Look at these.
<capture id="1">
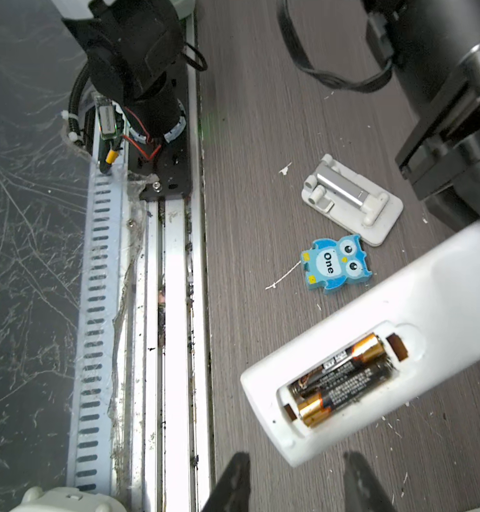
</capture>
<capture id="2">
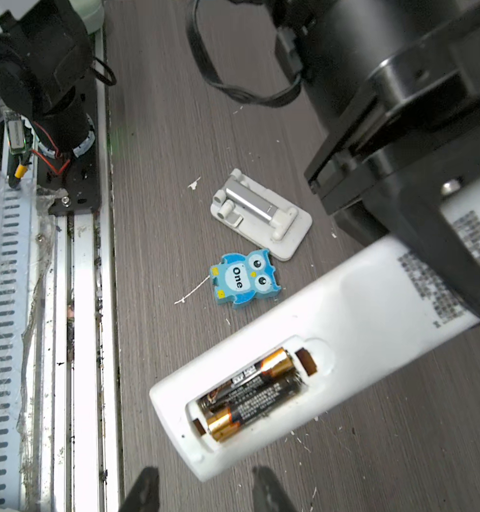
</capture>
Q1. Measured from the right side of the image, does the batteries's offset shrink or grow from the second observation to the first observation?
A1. Shrink

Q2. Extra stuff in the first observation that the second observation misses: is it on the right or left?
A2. Left

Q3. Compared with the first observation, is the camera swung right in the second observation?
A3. Yes

